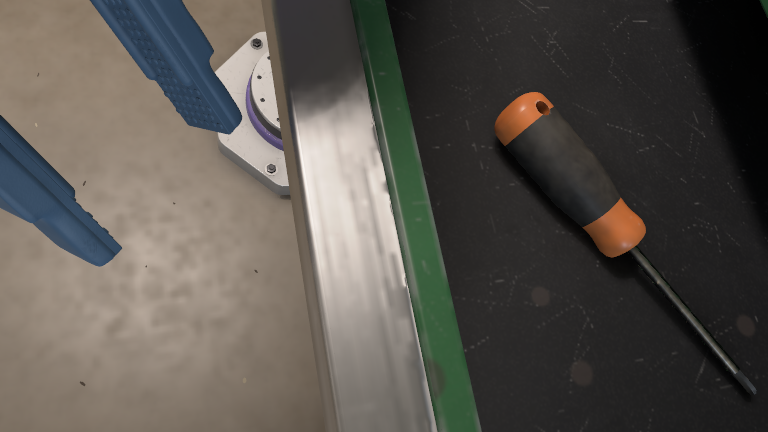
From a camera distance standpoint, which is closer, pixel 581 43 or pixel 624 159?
pixel 624 159

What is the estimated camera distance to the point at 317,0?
0.855 feet

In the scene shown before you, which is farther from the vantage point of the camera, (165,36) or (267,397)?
(267,397)

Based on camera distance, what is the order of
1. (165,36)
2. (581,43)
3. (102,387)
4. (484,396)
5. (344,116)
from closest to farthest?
1. (165,36)
2. (344,116)
3. (484,396)
4. (581,43)
5. (102,387)

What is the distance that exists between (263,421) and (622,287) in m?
0.862

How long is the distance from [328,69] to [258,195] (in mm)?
984

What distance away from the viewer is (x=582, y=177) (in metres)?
0.323

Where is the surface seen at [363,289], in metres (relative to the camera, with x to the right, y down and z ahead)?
(-0.007, 0.026, 0.221)

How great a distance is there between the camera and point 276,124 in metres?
1.150

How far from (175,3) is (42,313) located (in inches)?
39.20

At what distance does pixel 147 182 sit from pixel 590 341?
101.3cm

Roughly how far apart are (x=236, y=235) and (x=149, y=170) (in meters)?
0.207

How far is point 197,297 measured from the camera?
1.110 meters

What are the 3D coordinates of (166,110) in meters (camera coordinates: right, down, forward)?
(-0.433, -0.210, 1.221)

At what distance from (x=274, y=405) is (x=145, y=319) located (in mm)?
271

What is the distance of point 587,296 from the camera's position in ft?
1.090

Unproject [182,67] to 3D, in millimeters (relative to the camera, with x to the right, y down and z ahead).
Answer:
(-72, -53, 219)

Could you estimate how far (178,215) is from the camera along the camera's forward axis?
1.153 metres

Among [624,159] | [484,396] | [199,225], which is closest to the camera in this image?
[484,396]

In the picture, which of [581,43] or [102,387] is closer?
[581,43]

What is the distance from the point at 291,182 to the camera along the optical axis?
24.5 centimetres

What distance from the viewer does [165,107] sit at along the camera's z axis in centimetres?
122.3

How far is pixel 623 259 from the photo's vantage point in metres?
0.347
